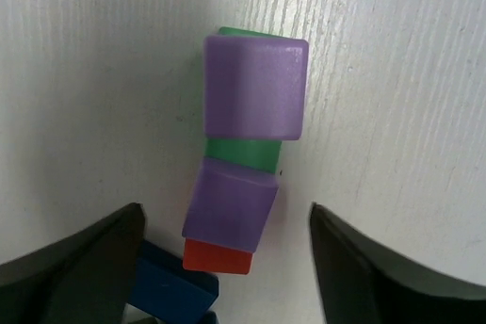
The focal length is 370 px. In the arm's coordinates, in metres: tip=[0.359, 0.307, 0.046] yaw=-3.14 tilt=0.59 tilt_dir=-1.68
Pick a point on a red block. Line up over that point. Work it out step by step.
Red block: pixel (206, 257)
Going straight down, the gripper lands at: (225, 212)
Gap right in the image ≈ -0.008 m
Gap up in the image ≈ -0.023 m
Image right, in the arm's axes = (cos(yaw), sin(yaw)) = (cos(-3.14), sin(-3.14)) = (-1.000, -0.002)
Image up, in the arm's axes = (-sin(yaw), cos(yaw)) = (0.002, -1.000)
Move = gap right · image right + gap up · image up = -0.008 · (-1.000, -0.002) + (-0.023) · (0.002, -1.000) = (0.008, 0.023) m
New position = tip + move = (0.359, 0.307) + (0.008, 0.023) = (0.367, 0.330) m
Length of the move = √(0.008² + 0.023²) = 0.024 m
Lined up before moving (within 0.02 m)? 0.024 ≥ 0.02, so no
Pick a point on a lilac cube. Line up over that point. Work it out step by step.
Lilac cube: pixel (254, 73)
Going straight down, the gripper lands at: (225, 212)
Gap right in the image ≈ 0.008 m
Gap up in the image ≈ 0.056 m
Image right, in the arm's axes = (cos(yaw), sin(yaw)) = (cos(-3.14), sin(-3.14)) = (-1.000, -0.002)
Image up, in the arm's axes = (-sin(yaw), cos(yaw)) = (0.002, -1.000)
Move = gap right · image right + gap up · image up = 0.008 · (-1.000, -0.002) + 0.056 · (0.002, -1.000) = (-0.008, -0.056) m
New position = tip + move = (0.359, 0.307) + (-0.008, -0.056) = (0.351, 0.251) m
Length of the move = √((-0.008)² + (-0.056)²) = 0.057 m
Lined up before moving (within 0.02 m)? 0.057 ≥ 0.02, so no
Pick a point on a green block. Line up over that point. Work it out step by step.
Green block: pixel (258, 155)
Going straight down, the gripper lands at: (225, 212)
Gap right in the image ≈ 0.013 m
Gap up in the image ≈ 0.023 m
Image right, in the arm's axes = (cos(yaw), sin(yaw)) = (cos(-3.14), sin(-3.14)) = (-1.000, -0.002)
Image up, in the arm's axes = (-sin(yaw), cos(yaw)) = (0.002, -1.000)
Move = gap right · image right + gap up · image up = 0.013 · (-1.000, -0.002) + 0.023 · (0.002, -1.000) = (-0.013, -0.023) m
New position = tip + move = (0.359, 0.307) + (-0.013, -0.023) = (0.346, 0.284) m
Length of the move = √((-0.013)² + (-0.023)²) = 0.026 m
Lined up before moving (within 0.02 m)? 0.026 ≥ 0.02, so no
